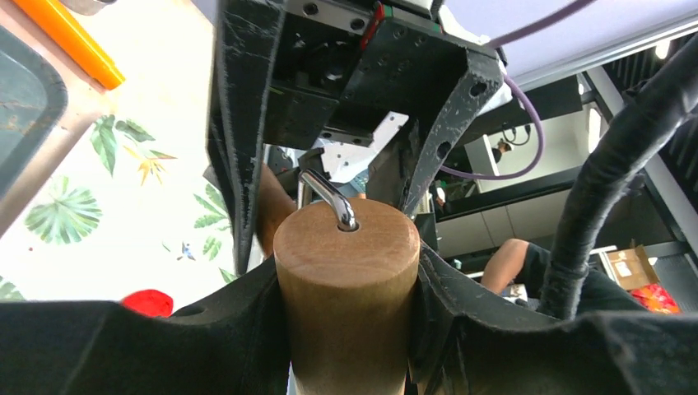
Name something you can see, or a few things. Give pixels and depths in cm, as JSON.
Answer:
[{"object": "rolling pin", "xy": [346, 271], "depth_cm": 8.7}]

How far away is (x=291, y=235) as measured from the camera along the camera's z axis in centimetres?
10.1

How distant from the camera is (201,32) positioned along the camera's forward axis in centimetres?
63.9

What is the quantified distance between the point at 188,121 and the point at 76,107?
165 mm

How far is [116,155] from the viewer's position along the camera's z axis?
423mm

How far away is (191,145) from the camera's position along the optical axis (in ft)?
1.785

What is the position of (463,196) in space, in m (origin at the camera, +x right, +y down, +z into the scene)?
(1.295, -0.015, 4.264)

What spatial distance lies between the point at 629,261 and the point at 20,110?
3.970 meters

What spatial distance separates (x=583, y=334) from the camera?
0.132 ft

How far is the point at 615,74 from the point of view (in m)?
4.024

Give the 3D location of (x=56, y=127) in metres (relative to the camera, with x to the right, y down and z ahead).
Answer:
(-0.318, -0.075, 0.374)

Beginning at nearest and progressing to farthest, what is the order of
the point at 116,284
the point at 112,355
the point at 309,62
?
the point at 112,355
the point at 309,62
the point at 116,284

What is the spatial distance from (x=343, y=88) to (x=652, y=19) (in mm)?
1072

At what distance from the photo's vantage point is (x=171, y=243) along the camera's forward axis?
45.7 centimetres

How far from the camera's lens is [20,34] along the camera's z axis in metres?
0.370

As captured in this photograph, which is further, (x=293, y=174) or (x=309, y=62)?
(x=293, y=174)

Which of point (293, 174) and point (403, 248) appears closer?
point (403, 248)

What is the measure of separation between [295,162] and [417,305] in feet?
2.254
